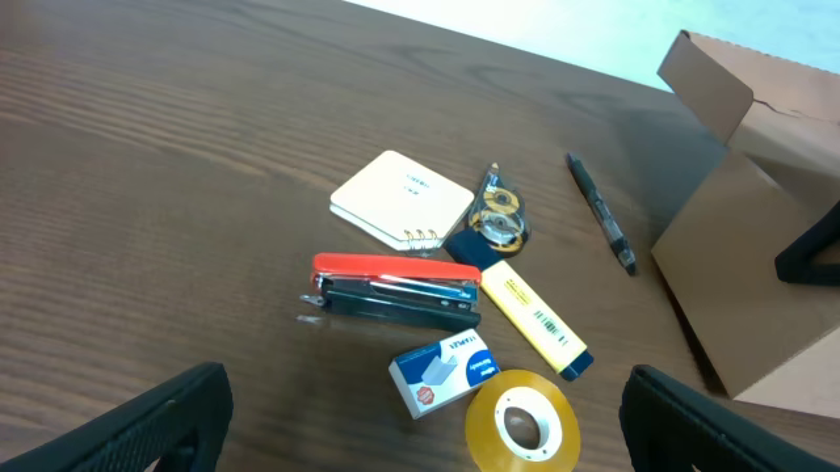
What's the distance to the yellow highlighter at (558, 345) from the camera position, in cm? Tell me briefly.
The camera sees the yellow highlighter at (558, 345) at a depth of 25.0 cm.
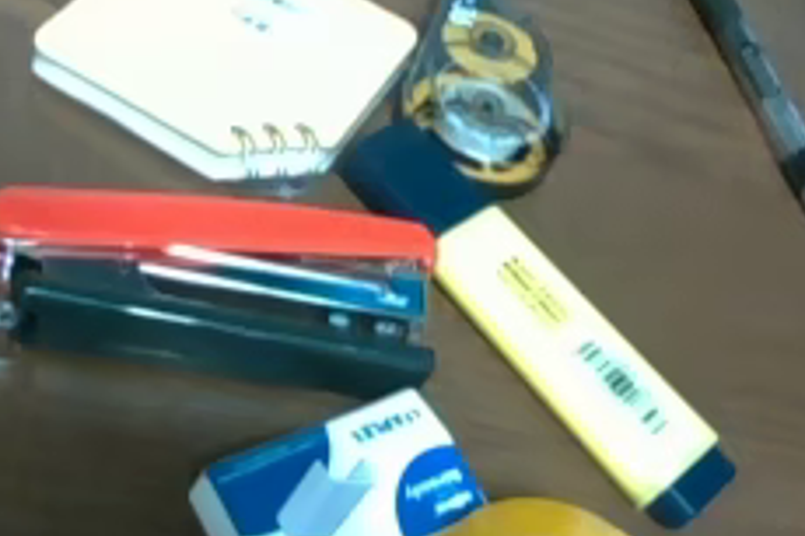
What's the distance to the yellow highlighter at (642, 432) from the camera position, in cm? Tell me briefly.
The camera sees the yellow highlighter at (642, 432) at a depth of 25.0 cm.
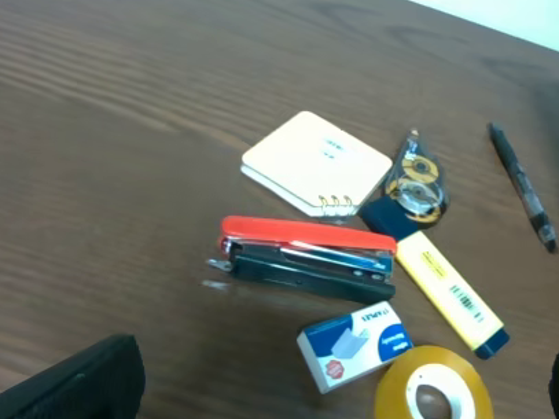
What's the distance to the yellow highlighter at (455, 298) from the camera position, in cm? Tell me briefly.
The camera sees the yellow highlighter at (455, 298) at a depth of 25.8 cm.
